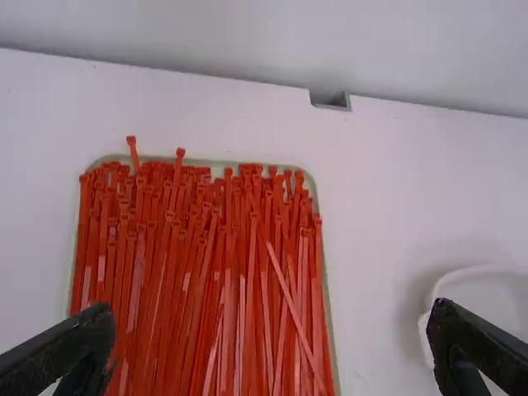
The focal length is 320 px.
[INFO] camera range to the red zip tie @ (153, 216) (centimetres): 33.0
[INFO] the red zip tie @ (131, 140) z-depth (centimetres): 34.5
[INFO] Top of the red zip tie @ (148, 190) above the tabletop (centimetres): 2.1
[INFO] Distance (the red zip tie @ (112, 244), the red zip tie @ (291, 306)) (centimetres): 19.4
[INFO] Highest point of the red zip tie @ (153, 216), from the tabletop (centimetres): 1.7
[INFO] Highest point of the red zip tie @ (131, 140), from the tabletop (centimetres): 2.2
